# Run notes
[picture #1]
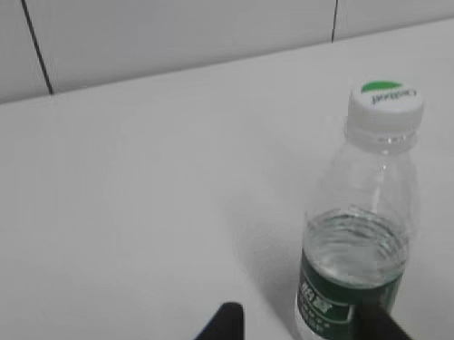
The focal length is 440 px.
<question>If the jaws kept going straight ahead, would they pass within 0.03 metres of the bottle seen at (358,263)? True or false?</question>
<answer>false</answer>
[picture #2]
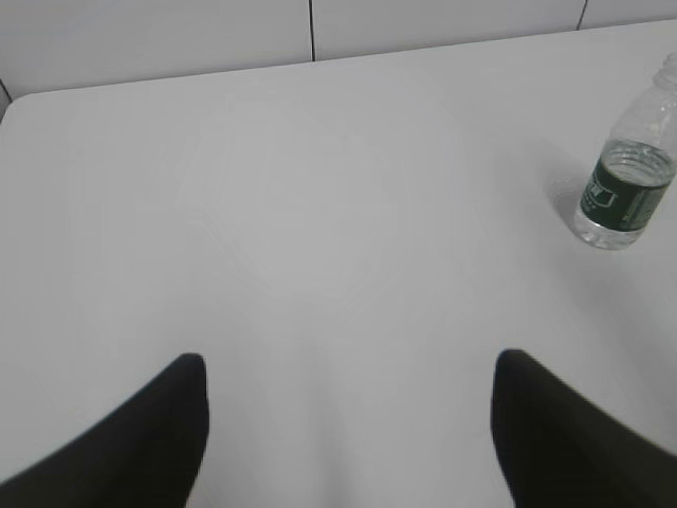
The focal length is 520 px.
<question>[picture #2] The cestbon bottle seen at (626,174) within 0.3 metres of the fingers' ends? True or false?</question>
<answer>false</answer>
